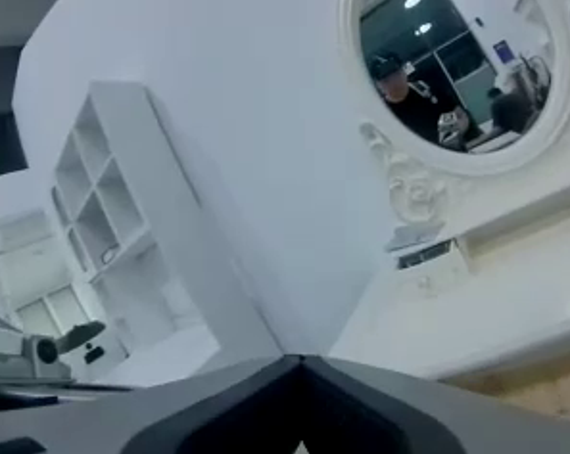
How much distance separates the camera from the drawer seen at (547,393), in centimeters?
Approx. 31.6 centimeters
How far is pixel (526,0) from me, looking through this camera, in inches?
Approx. 16.9 inches
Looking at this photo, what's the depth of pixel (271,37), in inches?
Approx. 30.5 inches
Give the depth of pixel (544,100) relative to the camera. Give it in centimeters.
Approx. 49.1 centimeters
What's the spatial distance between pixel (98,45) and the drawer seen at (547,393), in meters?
Approx. 2.059 meters
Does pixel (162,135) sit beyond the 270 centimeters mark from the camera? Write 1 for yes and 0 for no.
0
